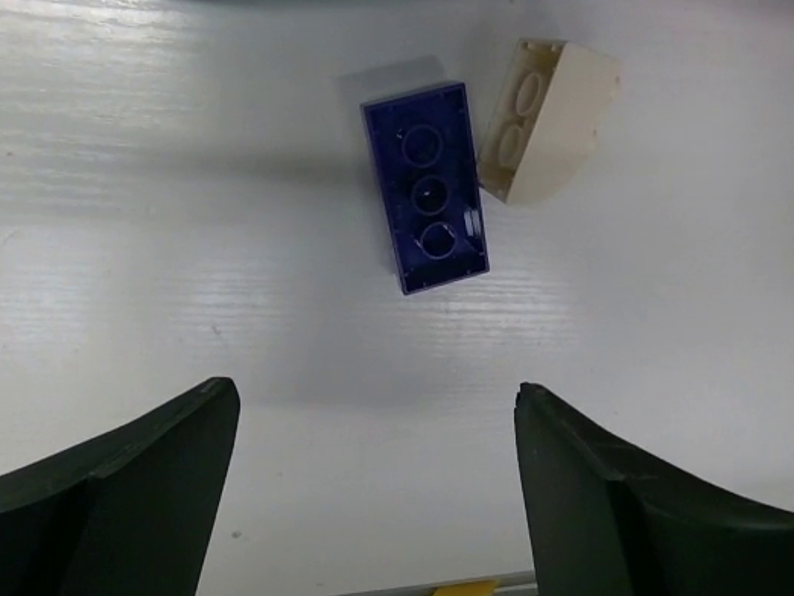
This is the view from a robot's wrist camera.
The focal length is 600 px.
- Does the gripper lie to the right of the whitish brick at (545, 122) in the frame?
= No.
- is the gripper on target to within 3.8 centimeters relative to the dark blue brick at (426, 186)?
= Yes.
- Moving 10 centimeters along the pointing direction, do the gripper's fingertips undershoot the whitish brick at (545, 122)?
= No.
